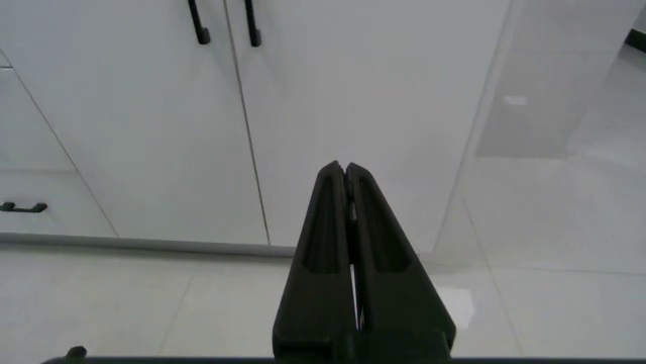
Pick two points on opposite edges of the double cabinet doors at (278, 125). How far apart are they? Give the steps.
Physical size ≈ 76.1 cm
Edge pixels: (51, 125), (471, 125)
Size in pixels = 471 - 51 = 420 px
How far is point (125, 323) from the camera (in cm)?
75.5
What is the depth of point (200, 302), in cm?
78.4
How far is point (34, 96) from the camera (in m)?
0.58
